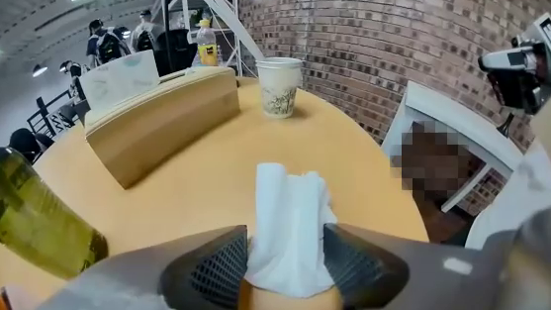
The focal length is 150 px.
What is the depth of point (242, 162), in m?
0.17
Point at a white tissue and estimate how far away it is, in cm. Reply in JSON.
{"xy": [290, 224], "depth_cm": 8.6}
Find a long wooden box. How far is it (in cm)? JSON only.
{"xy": [162, 125], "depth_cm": 15.6}
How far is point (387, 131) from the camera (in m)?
1.00
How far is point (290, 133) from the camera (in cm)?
22.7
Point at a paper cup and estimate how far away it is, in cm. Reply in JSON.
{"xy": [280, 88], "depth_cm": 22.0}
